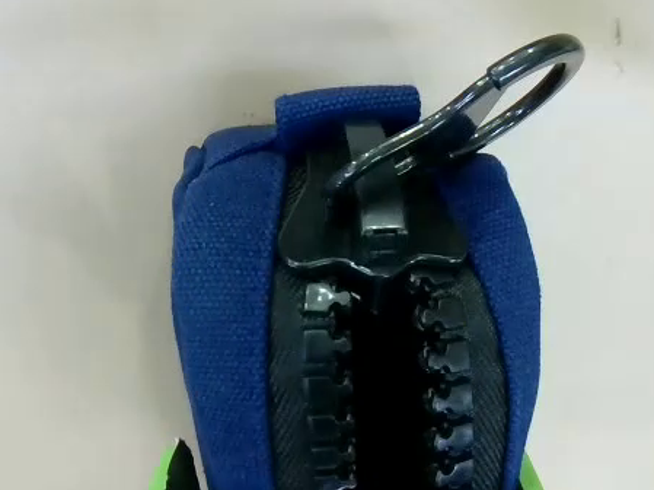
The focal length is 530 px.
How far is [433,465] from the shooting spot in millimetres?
89

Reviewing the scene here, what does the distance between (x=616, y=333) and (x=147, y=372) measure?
20.2 centimetres

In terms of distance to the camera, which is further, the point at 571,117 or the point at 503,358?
the point at 571,117

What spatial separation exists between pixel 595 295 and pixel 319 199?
159 mm

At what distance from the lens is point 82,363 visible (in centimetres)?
18.9

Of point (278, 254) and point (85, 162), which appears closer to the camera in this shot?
point (278, 254)

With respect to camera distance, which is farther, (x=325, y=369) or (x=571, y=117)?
(x=571, y=117)

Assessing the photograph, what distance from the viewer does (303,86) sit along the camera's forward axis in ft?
0.536

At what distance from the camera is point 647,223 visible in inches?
7.66

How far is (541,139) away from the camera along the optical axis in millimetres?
177

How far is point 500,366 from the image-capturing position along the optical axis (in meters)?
0.091

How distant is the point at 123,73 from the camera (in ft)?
0.509

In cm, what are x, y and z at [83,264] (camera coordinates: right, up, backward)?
(-8.7, -0.6, -17.5)

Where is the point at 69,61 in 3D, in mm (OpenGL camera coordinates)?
(-83, 61, -151)

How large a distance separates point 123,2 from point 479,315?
0.140m

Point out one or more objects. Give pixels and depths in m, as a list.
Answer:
- navy-blue fabric pouch (359, 411): 0.094 m

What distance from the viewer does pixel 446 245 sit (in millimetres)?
92
